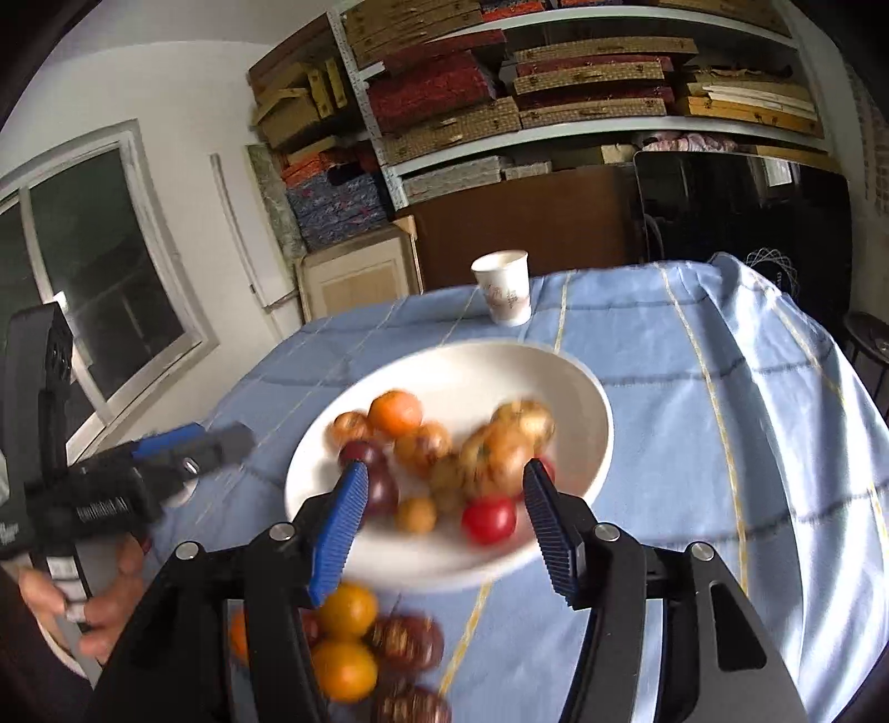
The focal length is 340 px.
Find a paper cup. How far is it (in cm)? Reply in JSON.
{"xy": [501, 275], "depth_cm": 40.2}
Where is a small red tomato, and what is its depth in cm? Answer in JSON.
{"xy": [489, 520], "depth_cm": 18.0}
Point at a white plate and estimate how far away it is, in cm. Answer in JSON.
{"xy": [461, 382], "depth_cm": 34.3}
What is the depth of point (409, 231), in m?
1.25
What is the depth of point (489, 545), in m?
0.18
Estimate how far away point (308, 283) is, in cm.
150.8
